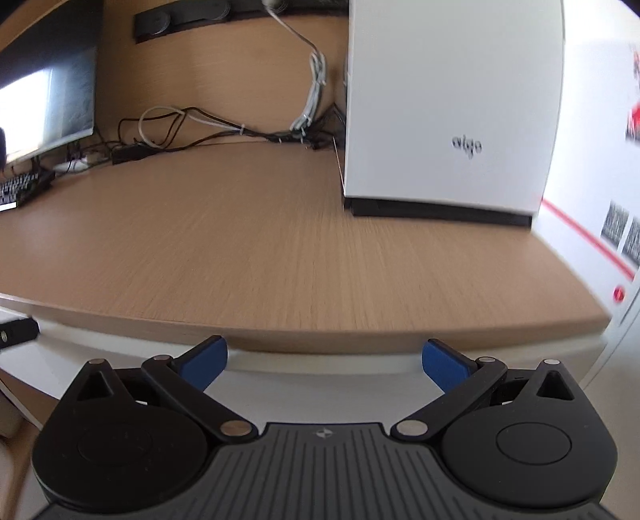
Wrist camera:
Camera-to-white PC case at (x=452, y=112) range? Looks like 21.6 cm.
Tell me: the point at (x=84, y=155) or the point at (x=412, y=210), which is nearer the camera? The closer one is the point at (x=412, y=210).
Camera-to-point at (x=99, y=293) range? Roughly 14.4 cm.
Estimate the camera's range to the point at (x=219, y=125). 59.9 cm, roughly.
